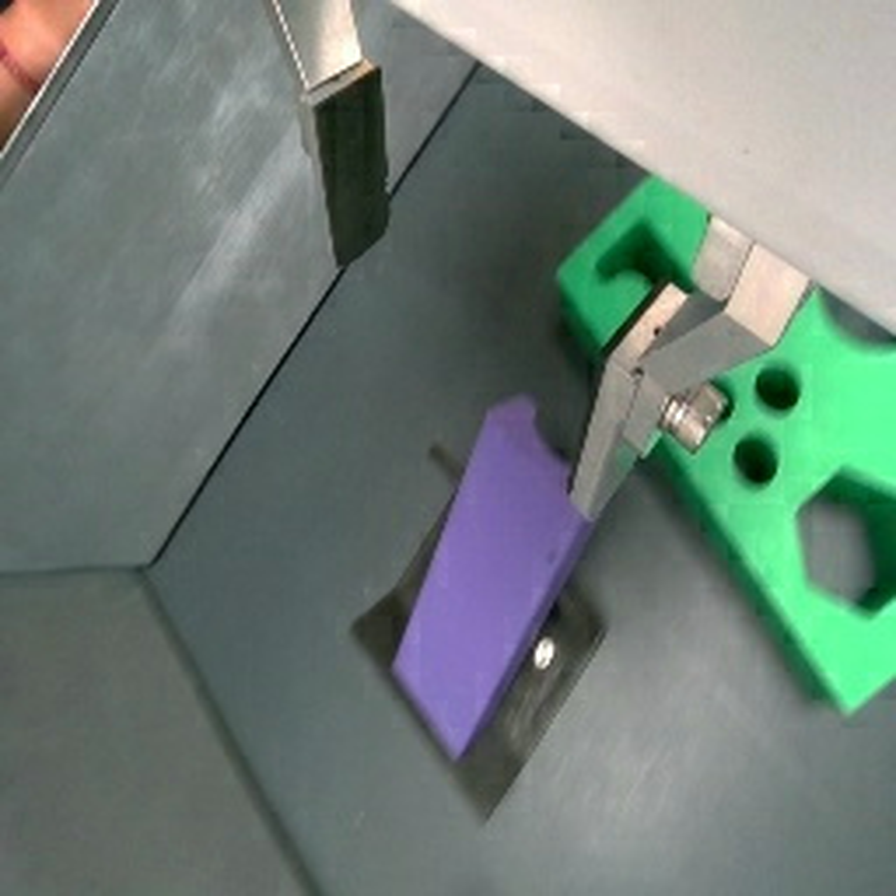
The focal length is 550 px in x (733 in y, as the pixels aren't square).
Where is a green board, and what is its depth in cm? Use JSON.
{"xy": [810, 432], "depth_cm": 27.8}
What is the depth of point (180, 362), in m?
0.424
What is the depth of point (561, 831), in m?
0.324
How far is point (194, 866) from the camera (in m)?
0.349
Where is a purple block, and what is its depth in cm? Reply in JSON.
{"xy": [516, 537], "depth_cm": 25.8}
